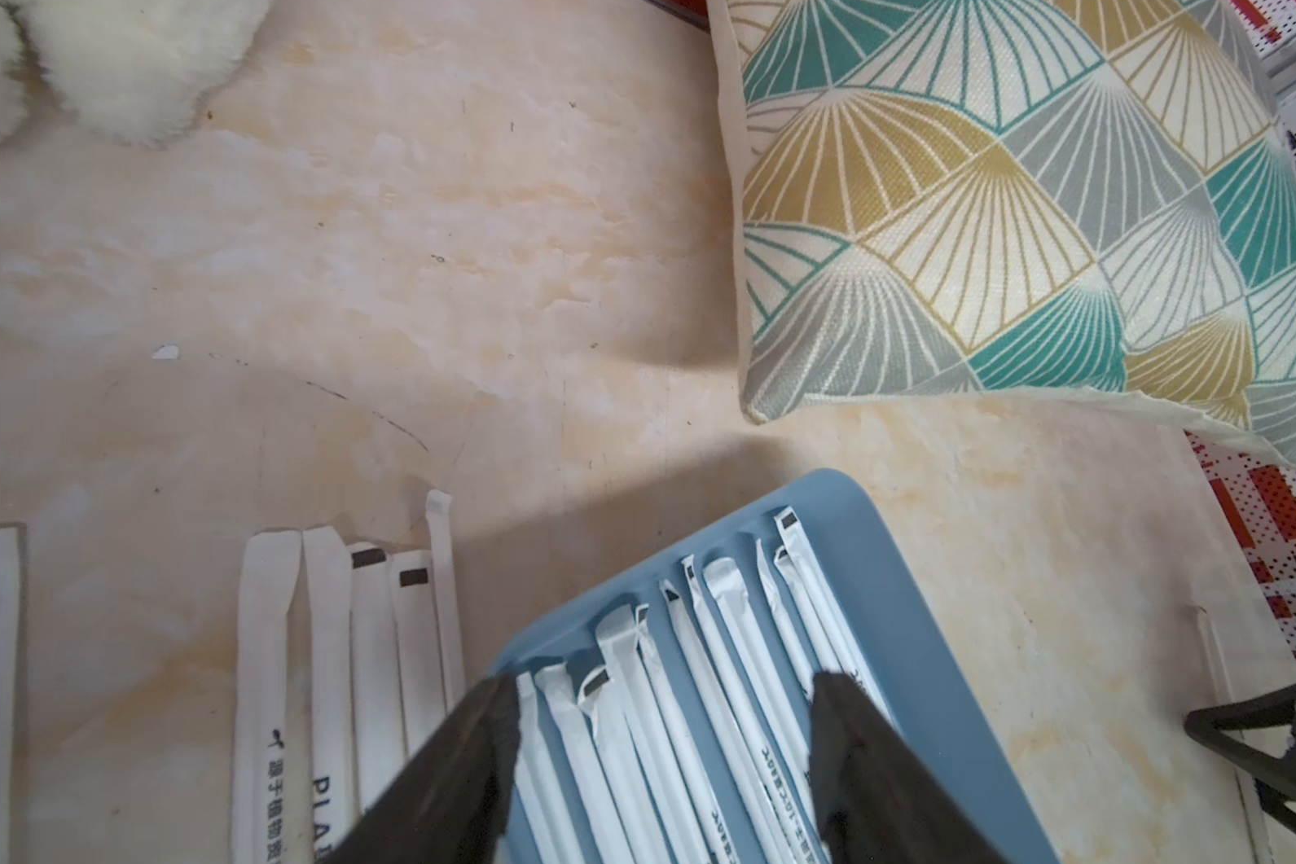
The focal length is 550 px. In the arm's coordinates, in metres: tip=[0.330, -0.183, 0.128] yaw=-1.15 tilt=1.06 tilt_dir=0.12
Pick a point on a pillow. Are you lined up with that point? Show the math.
Pillow: at (1019, 207)
Where the gripper would land if lowered vertically: (502, 719)
Gap right in the image ≈ 0.148 m
Gap up in the image ≈ 0.164 m
Image right, in the arm's axes = (cos(yaw), sin(yaw)) = (cos(-1.15), sin(-1.15)) = (0.408, -0.913)
Image up, in the arm's axes = (-sin(yaw), cos(yaw)) = (0.913, 0.408)
Move = gap right · image right + gap up · image up = 0.148 · (0.408, -0.913) + 0.164 · (0.913, 0.408) = (0.210, -0.068) m
New position = tip + move = (0.330, -0.183) + (0.210, -0.068) = (0.540, -0.251) m
Distance to move = √(0.210² + (-0.068)²) = 0.221 m
Lined up (within 0.02 m)? 0.221 ≥ 0.02, so no
